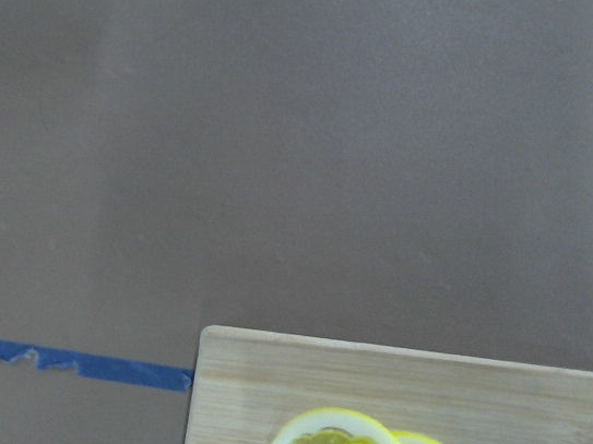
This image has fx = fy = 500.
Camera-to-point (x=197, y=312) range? around 9 inches
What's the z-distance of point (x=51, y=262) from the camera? around 9 inches
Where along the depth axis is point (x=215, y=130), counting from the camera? around 10 inches
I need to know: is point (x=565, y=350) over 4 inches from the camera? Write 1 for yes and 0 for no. 1
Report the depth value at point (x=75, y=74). around 10 inches
